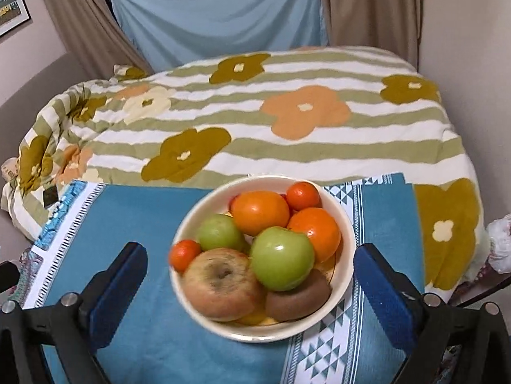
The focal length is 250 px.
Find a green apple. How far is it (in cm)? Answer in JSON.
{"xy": [280, 253], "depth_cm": 19.2}
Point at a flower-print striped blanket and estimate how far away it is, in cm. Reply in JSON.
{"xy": [324, 116], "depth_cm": 73.3}
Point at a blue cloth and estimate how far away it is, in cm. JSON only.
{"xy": [258, 0], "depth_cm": 118.6}
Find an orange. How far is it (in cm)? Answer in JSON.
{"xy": [317, 223], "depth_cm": 23.4}
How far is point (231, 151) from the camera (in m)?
0.716
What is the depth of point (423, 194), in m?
0.460
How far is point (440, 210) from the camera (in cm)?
41.6
